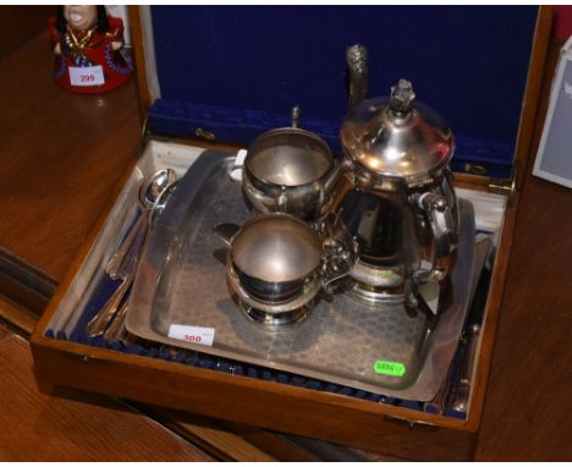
Let's figure out how wide the silver plated tray located at 307,341 is.
(1) 2.4 feet (2) 1.6 feet (3) 1.0 feet
(3) 1.0 feet
Let's figure out how wide the wooden canteen box located at 256,98 is.
(1) 2.4 feet (2) 1.6 feet
(2) 1.6 feet
Let's figure out how wide the teapot lid located at 397,136 is.
(1) 0.3 feet (2) 0.7 feet (3) 0.2 feet (4) 1.6 feet
(1) 0.3 feet
From end to end, how long is the hinged box lid located at 311,69?
(1) 0.7 feet (2) 1.3 feet (3) 2.2 feet (4) 0.4 feet
(2) 1.3 feet
What would a ruler say the silver teapot located at 397,190 is, lengthwise?
(1) 0.8 feet (2) 0.1 feet (3) 0.4 feet (4) 0.2 feet
(1) 0.8 feet
